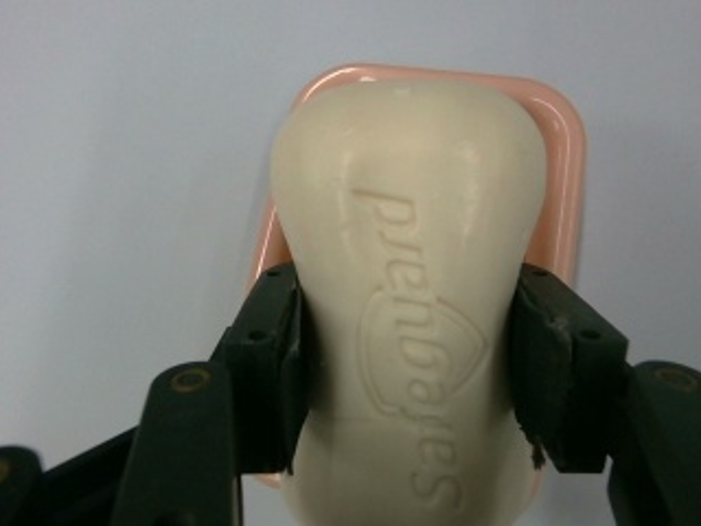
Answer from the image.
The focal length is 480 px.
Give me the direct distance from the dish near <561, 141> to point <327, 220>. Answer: ~8.4 cm
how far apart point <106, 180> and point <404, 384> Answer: ~16.5 cm
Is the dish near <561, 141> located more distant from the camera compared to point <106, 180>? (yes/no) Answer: no
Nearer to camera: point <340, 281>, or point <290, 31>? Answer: point <340, 281>
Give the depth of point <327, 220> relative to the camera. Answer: ~7.5 cm
